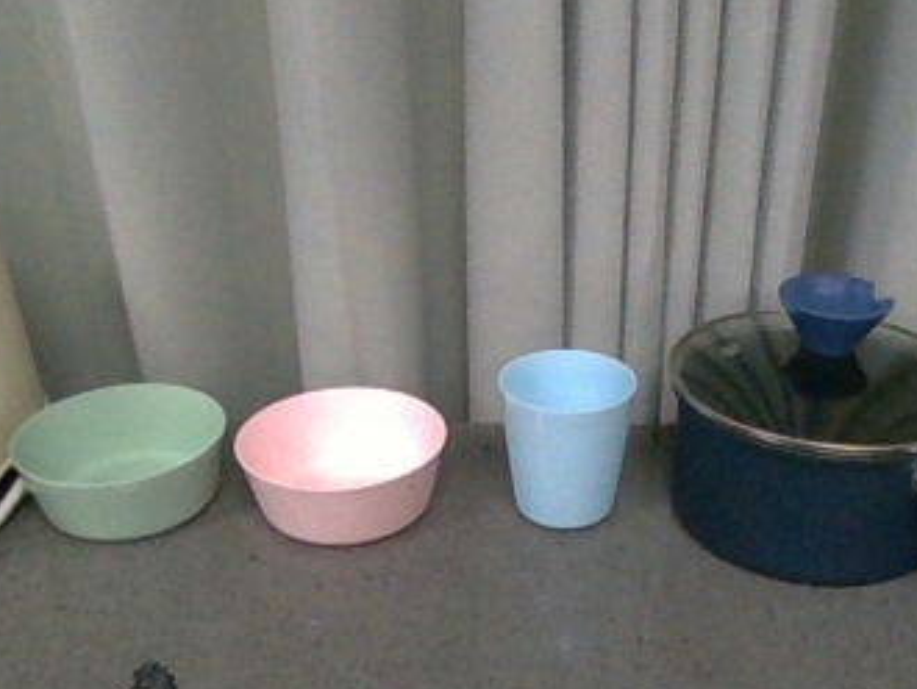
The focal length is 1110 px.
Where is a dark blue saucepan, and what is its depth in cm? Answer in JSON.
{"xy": [826, 423], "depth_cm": 54.7}
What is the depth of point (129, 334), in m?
0.727
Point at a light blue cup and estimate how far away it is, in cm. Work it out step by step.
Location: (548, 457)
Edges: (566, 351), (566, 529)
Size in the image = 529 - 351 = 178 px
Physical size ≈ 10.3 cm
Distance from the camera = focal length × physical size / size in the image = 1110 × 10.3 / 178 = 64.2 cm
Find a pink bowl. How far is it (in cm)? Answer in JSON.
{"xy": [340, 465], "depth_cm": 65.7}
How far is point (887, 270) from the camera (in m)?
0.678
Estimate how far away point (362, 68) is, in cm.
61.0
